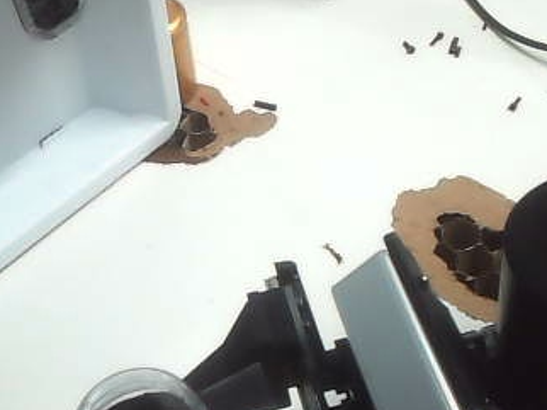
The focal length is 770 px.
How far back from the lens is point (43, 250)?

~46.4 cm

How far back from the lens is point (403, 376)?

~23.1 cm

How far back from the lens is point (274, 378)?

~29.4 cm

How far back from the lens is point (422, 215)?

~48.0 cm

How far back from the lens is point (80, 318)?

~43.3 cm

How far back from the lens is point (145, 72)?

~48.0 cm

